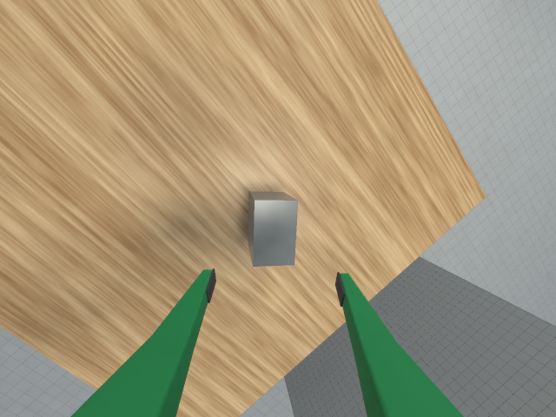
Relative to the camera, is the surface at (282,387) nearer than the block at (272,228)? no
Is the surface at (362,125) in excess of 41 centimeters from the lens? no
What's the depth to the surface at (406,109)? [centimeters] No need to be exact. It's 30 centimeters away.
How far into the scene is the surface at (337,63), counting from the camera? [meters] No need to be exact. Depth: 0.28 meters.
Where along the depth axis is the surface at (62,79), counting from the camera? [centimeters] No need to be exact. I'd say 24 centimeters.
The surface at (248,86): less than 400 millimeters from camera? yes
